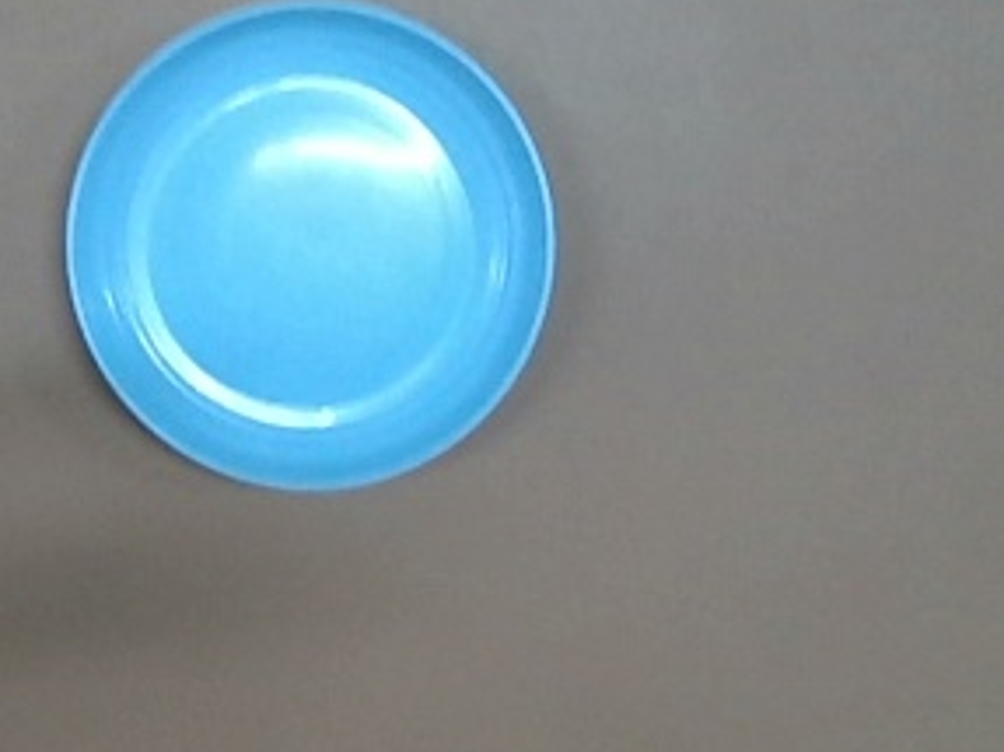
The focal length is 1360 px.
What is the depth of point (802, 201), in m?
0.576
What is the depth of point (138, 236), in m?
0.561
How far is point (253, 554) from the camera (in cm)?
58.8
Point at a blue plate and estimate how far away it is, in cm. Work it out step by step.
Location: (313, 218)
Edges: (139, 73), (486, 419)
Size in the image = √((486 - 139)² + (419 - 73)²) = 490 px
True size ≈ 19.8 cm
Depth = focal length · true size / size in the image = 1360 · 19.8 / 490 = 55.0 cm
